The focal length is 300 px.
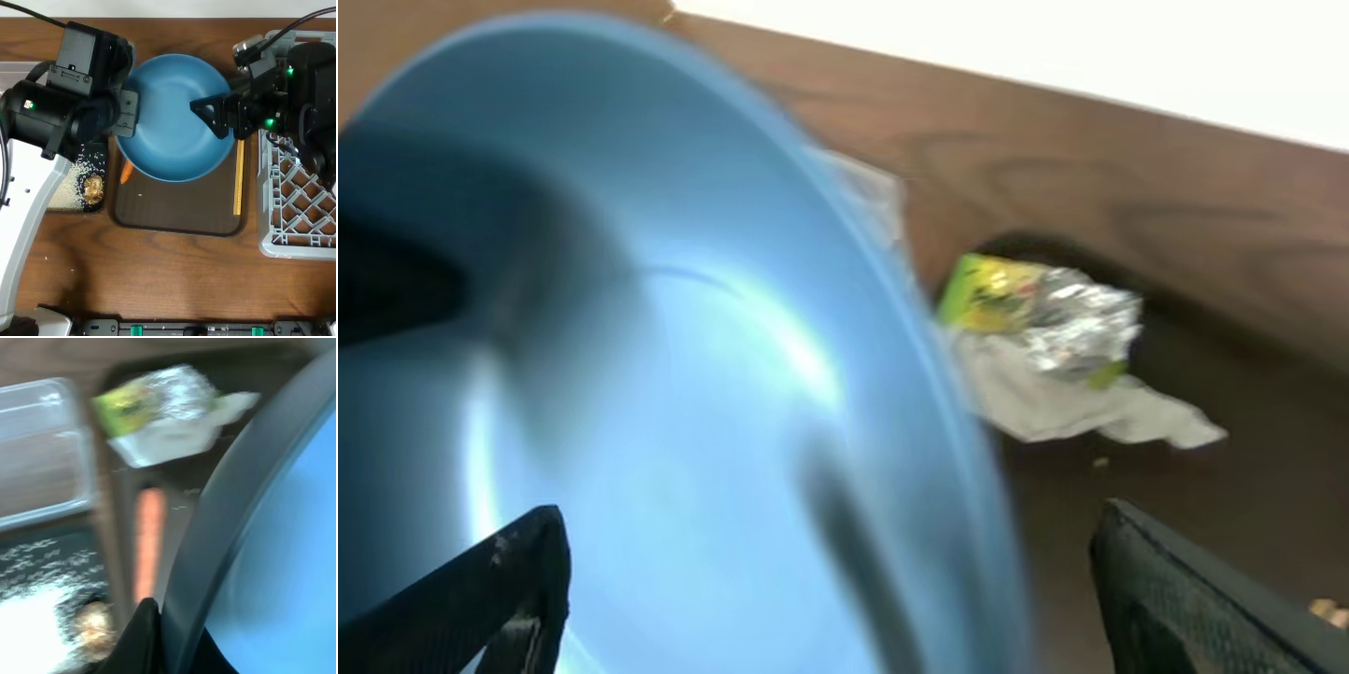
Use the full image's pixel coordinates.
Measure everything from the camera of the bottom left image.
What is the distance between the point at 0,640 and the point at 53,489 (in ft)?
0.619

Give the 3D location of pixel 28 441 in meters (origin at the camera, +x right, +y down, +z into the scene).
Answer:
(-0.179, -0.083, 0.385)

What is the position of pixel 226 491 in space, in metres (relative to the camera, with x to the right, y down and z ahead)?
(0.013, -0.003, 0.070)

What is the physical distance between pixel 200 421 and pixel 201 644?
0.335m

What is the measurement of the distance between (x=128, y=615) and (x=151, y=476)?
0.565ft

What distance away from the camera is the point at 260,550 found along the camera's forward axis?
11.6cm

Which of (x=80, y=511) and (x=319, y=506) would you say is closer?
(x=319, y=506)

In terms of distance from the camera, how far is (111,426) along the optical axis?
1.249ft

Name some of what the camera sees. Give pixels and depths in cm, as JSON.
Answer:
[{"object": "carrot", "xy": [148, 539], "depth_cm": 35.4}]

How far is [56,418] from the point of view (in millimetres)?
363

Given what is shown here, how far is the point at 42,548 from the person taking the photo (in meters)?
0.369

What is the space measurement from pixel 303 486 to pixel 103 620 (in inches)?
12.00

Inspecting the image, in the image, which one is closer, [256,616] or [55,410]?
[256,616]

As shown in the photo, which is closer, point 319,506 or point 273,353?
point 319,506

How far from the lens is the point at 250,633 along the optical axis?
12.6cm

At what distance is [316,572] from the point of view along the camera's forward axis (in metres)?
0.128

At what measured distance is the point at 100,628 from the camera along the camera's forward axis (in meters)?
0.345

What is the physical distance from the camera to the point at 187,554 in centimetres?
7.4
